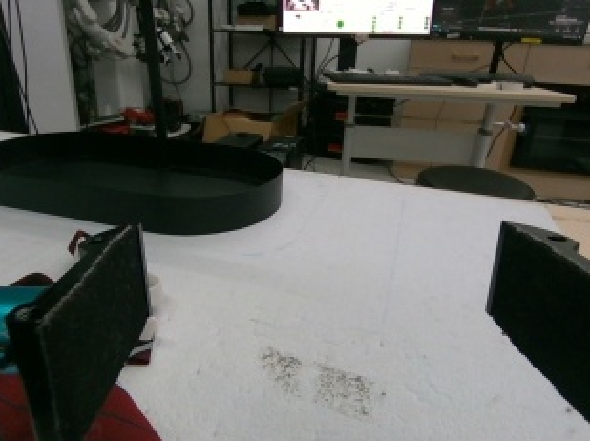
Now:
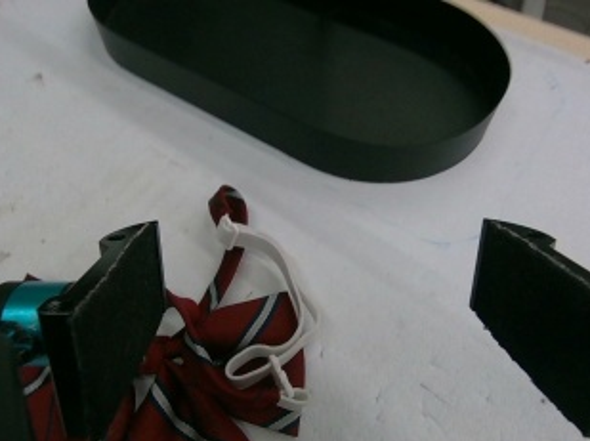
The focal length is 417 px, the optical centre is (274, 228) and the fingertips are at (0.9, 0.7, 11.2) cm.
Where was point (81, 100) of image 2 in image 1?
out of view
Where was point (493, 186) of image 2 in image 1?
[290, 227]
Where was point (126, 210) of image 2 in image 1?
out of view
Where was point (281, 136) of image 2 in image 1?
[129, 217]
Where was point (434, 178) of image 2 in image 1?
[247, 229]
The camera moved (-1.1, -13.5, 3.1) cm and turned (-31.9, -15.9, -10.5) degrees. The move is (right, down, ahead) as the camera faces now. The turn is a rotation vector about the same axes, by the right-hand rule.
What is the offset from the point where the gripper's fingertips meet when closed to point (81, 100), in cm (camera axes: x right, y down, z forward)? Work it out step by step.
Match in image 1: out of view, so can't triangulate
Estimated depth ≈ 27.2 cm
Right of the camera = (x − centre x) × depth ÷ focal length = (81 − 274) × 27.2 ÷ 417 = -12.6 cm
Down from the camera = (y − centre y) × depth ÷ focal length = (100 − 228) × 27.2 ÷ 417 = -8.3 cm
From the fingertips = (right, down, depth) − fingertips = (-12.6, -8.3, 27.2) − (0.9, 0.7, 11.2) = (-13.5, -9.0, 16.0) cm
Between the fingers? no
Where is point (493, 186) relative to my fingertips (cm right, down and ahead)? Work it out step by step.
Match in image 1: (290, 227)
Lens distortion: small
Corrected for the turn = (290, 227) rotated by (31.9, 15.9, 10.5) degrees = (453, -24)
Parallax in y = -24 − 186 = -210 px
Pixels from centre = -24 − 228 = -252 px
Depth = (focal length × move down − pixels from centre × move ahead) ÷ parallax = (417 × (-13.5) − (-252) × 3.1) ÷ (-210) = (-5629.5 − (-781.2)) ÷ (-210) = -4848.3 ÷ (-210) = 23.1 cm
Right of the camera = (x − centre x) × depth ÷ focal length = (493 − 274) × 23.1 ÷ 417 = 12.1 cm
Down from the camera = (y − centre y) × depth ÷ focal length = (186 − 228) × 23.1 ÷ 417 = -2.3 cm
From the fingertips = (right, down, depth) − fingertips = (12.1, -2.3, 23.1) − (0.9, 0.7, 11.2) = (11.2, -3.0, 11.9) cm
Between the fingers? no
